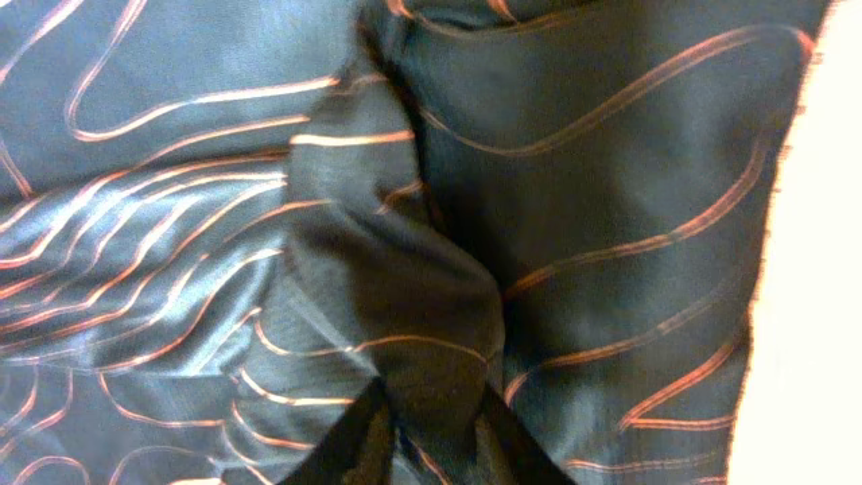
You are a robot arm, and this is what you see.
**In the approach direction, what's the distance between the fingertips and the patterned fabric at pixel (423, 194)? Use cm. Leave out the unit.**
1.8

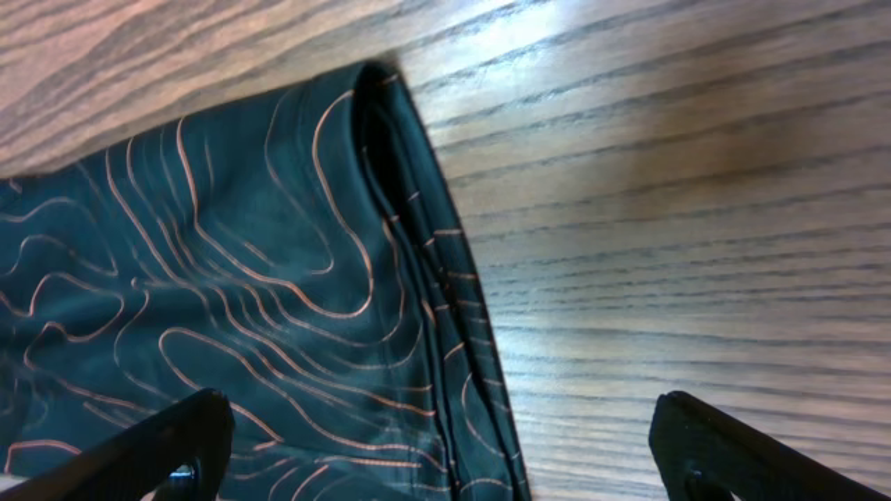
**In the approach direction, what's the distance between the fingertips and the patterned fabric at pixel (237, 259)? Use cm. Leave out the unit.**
8.1

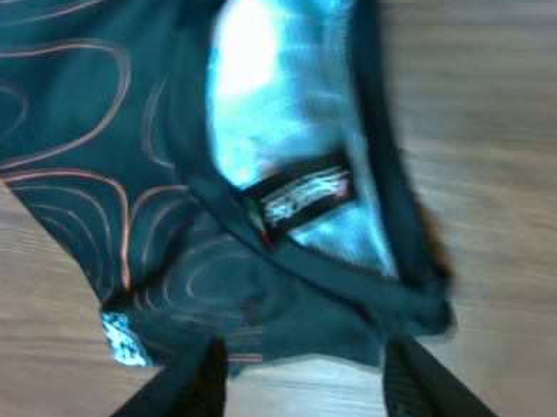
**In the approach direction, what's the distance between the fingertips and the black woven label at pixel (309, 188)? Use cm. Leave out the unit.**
12.5

